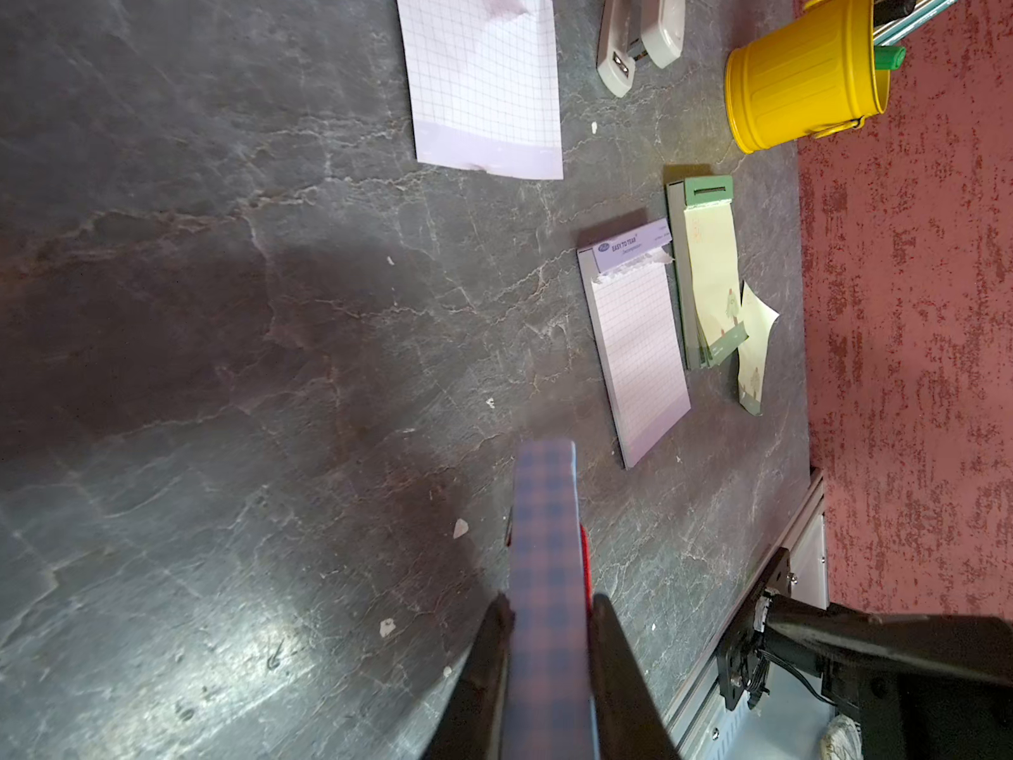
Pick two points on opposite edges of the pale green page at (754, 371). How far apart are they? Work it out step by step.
Physical span: about 12.1 cm
Edges: (751, 413), (760, 300)
Span in pixels = sqrt((760 - 751)^2 + (413 - 300)^2) = 113 px
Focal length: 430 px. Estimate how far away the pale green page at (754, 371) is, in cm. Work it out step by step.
Depth = focal length * physical span / span in pixels = 430 * 12.1 / 113 = 46.0 cm
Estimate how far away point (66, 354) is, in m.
0.118
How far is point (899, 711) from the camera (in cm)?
18.7
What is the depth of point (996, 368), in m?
0.538
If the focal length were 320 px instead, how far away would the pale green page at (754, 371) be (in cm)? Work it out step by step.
Depth = focal length * physical span / span in pixels = 320 * 12.1 / 113 = 34.3 cm
